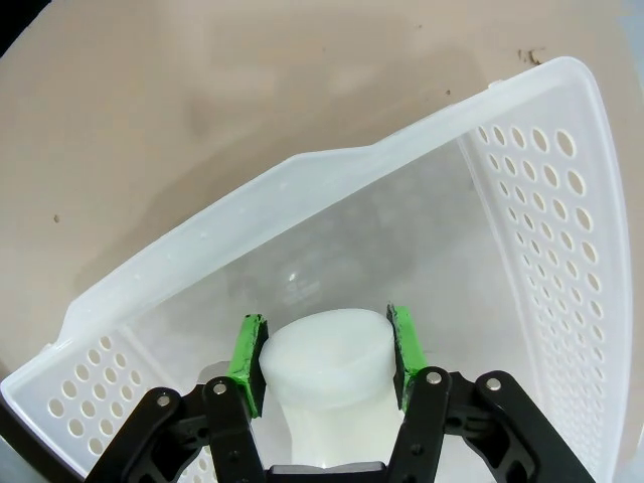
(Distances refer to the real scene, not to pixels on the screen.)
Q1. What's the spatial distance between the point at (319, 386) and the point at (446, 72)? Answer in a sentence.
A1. I get 130 millimeters.

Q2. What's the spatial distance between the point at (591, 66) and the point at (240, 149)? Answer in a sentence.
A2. I get 173 millimeters.

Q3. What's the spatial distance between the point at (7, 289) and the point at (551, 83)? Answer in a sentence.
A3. I get 259 millimeters.

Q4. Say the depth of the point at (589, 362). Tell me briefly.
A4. Roughly 118 millimeters from the viewpoint.

